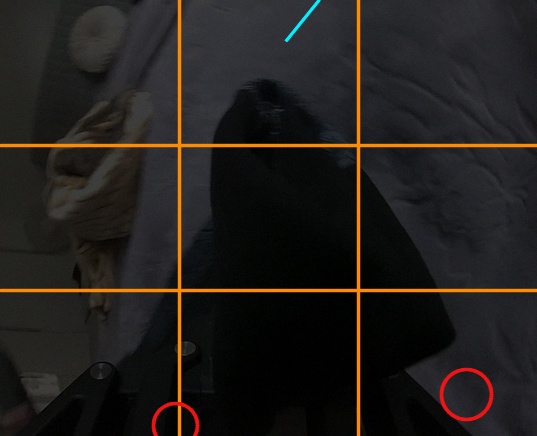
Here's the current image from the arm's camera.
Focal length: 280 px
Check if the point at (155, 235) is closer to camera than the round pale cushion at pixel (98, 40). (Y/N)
Y
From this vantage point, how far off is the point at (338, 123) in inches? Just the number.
5.4
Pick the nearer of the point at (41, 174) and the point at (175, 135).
point at (175, 135)
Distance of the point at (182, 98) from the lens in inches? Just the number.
10.5
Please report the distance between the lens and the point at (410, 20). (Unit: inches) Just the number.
3.7
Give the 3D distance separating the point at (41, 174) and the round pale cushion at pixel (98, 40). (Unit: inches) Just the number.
44.9
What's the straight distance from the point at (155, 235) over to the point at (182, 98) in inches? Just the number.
6.0
